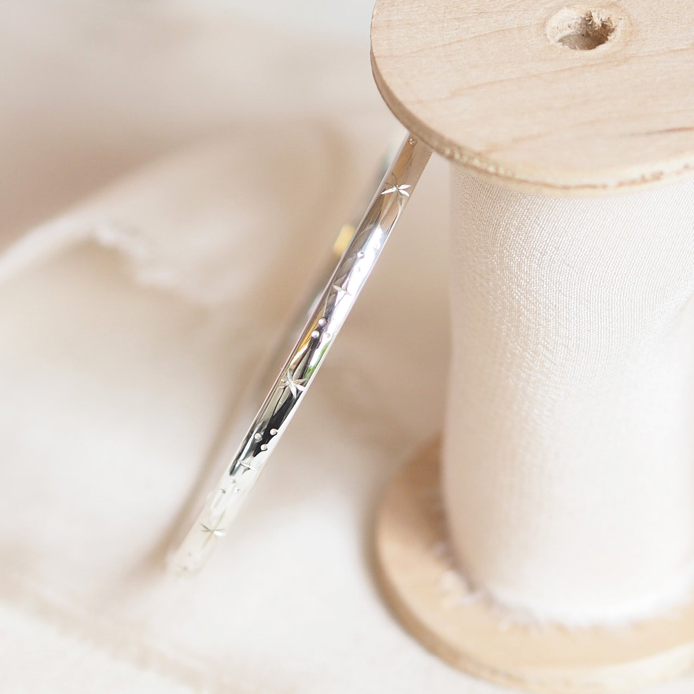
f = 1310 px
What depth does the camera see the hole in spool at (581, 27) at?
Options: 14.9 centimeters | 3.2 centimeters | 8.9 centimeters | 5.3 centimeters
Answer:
14.9 centimeters
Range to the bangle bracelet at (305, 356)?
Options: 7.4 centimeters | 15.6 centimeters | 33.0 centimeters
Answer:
15.6 centimeters
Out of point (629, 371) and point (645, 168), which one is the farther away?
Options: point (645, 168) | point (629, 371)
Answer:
point (629, 371)
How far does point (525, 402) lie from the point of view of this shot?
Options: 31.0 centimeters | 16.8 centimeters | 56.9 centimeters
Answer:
16.8 centimeters
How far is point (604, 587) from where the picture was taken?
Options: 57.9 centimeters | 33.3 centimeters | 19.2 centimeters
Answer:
19.2 centimeters
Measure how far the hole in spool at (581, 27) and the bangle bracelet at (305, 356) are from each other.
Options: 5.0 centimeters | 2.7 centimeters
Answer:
5.0 centimeters
